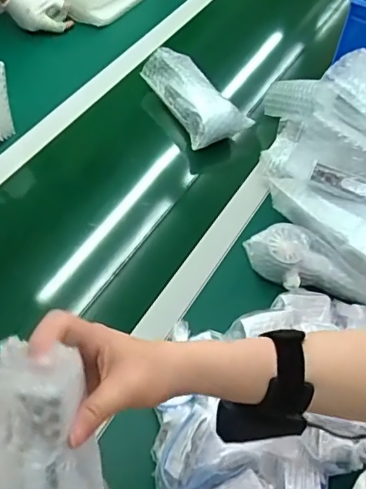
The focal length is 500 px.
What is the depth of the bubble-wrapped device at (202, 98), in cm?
83.9
